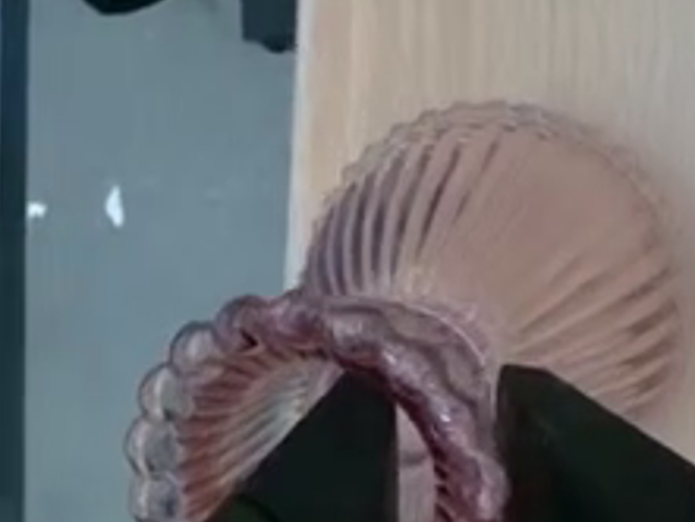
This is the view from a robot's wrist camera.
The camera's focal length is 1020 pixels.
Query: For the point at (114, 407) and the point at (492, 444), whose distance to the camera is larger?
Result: The point at (114, 407).
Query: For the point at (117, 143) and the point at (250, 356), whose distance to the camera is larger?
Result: The point at (117, 143).
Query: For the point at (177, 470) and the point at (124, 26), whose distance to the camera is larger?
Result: The point at (124, 26).
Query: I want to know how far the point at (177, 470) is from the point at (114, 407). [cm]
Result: Approx. 152 centimeters.
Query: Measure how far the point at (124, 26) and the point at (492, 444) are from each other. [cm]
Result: Approx. 154 centimeters.
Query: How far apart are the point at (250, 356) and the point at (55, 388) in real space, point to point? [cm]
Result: Approx. 162 centimeters.
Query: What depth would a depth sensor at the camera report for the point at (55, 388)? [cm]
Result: Approx. 165 centimeters.
